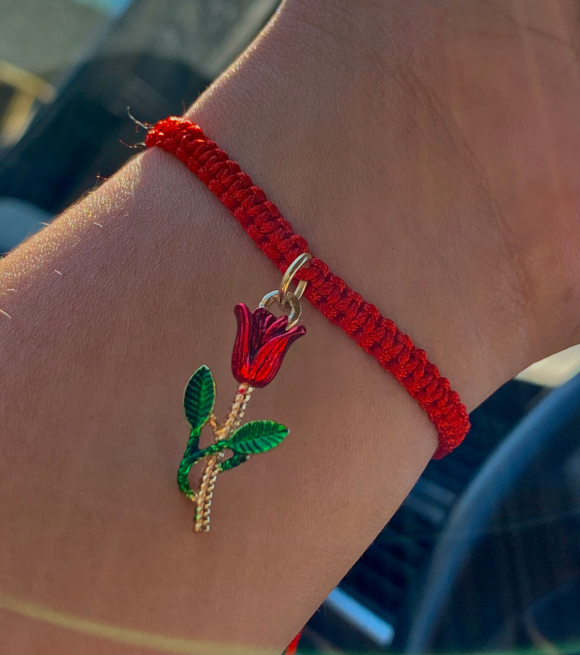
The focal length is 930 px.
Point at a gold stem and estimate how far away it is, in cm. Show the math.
Position in the image: (217, 458)
Opposite edges: (193, 530), (243, 382)
Size in the image = sqrt((243 - 193)^2 + (530 - 382)^2) = 156 px
Actual size: about 1.7 cm
Distance from the camera = focal length * actual size / size in the image = 930 * 1.7 / 156 = 10.1 cm
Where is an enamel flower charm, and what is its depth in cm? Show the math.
Position in the image: (249, 374)
Opposite edges: (195, 530), (301, 255)
Size in the image = sqrt((301 - 195)^2 + (530 - 255)^2) = 295 px
Actual size: about 3.2 cm
Distance from the camera = focal length * actual size / size in the image = 930 * 3.2 / 295 = 10.1 cm
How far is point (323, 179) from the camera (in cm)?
11.5
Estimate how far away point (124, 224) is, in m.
0.110
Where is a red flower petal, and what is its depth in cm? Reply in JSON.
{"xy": [242, 340], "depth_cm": 10.1}
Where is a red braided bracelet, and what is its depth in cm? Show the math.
Position in the image: (315, 276)
Opposite edges: (164, 119), (465, 433)
Size in the image = sqrt((465 - 164)^2 + (433 - 119)^2) = 435 px
Actual size: about 5.2 cm
Distance from the camera = focal length * actual size / size in the image = 930 * 5.2 / 435 = 11.1 cm
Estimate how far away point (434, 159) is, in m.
0.121
